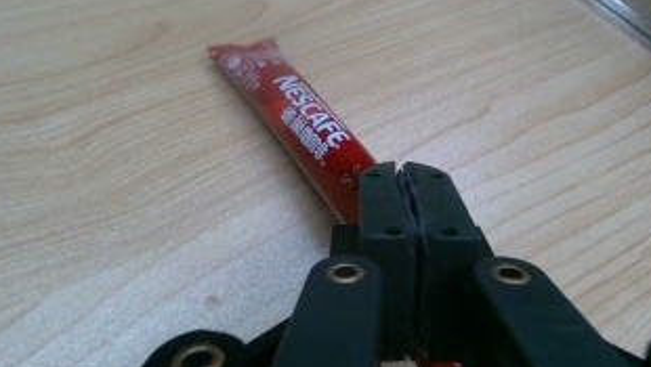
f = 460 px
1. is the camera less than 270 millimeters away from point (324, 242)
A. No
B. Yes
B.
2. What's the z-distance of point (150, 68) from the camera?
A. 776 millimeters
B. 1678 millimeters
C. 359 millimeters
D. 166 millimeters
D.
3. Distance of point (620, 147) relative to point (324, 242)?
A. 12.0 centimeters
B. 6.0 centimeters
A.
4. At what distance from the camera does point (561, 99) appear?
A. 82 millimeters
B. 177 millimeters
B.
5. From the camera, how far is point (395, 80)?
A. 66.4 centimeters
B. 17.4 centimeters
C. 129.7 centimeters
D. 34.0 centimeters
B.
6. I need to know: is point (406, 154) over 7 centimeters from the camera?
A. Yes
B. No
A.
